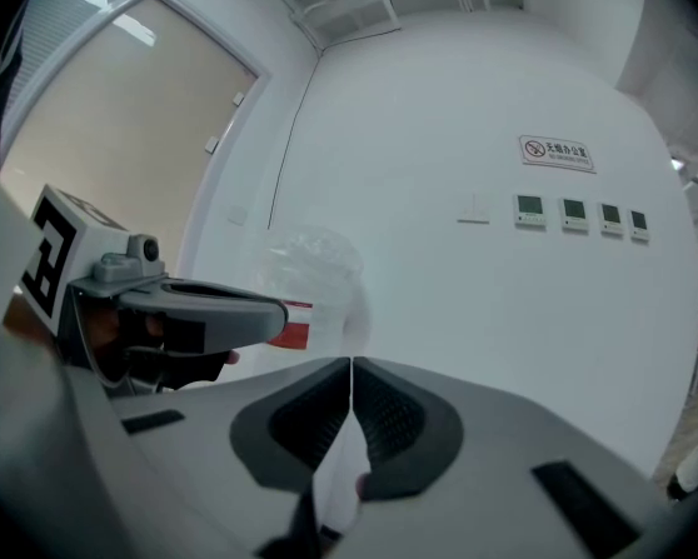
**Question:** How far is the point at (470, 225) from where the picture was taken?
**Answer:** Around 41.8cm.

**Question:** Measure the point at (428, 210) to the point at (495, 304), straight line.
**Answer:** Around 29.4cm.

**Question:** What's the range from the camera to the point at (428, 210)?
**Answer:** Around 47.3cm.

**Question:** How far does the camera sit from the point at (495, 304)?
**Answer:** Around 37.5cm.

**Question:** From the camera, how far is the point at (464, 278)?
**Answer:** Around 41.6cm.

